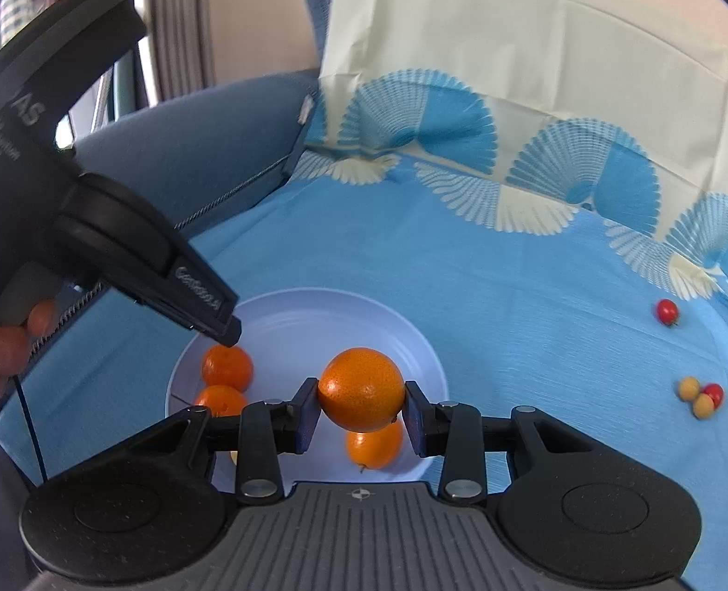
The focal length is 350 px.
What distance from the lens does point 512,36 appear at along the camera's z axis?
1.244 feet

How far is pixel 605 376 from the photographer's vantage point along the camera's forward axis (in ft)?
0.844

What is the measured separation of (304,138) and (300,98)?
7.2cm

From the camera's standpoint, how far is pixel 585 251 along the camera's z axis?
1.306 feet

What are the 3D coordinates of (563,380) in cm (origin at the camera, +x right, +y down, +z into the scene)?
(17.2, 7.2, 25.8)

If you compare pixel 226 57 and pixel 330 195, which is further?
pixel 226 57

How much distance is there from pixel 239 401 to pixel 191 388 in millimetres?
47

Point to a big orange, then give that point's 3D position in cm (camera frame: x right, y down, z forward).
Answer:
(360, 395), at (-0.1, 3.6, 12.2)

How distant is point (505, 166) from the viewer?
18.98 inches

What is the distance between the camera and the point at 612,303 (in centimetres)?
32.8

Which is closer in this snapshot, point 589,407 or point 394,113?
point 589,407

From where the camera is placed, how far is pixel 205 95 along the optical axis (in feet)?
1.365

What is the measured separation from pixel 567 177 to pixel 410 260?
12.28 inches

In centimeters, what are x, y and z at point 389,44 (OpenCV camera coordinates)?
(4.1, -40.4, 45.2)

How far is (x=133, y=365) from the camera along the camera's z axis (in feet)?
0.805

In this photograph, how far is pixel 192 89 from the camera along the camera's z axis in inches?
29.92

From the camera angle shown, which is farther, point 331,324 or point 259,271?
point 259,271

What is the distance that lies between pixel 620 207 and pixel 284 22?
837 mm
